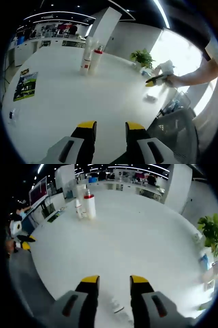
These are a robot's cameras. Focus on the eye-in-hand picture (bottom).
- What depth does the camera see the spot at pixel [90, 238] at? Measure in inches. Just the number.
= 10.3
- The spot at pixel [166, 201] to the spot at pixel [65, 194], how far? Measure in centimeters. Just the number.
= 507.4
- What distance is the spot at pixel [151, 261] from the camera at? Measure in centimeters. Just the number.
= 21.9
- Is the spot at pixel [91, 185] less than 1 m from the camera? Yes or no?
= no
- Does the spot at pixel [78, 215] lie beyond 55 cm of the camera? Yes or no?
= no
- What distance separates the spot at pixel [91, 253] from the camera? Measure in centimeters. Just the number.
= 22.7
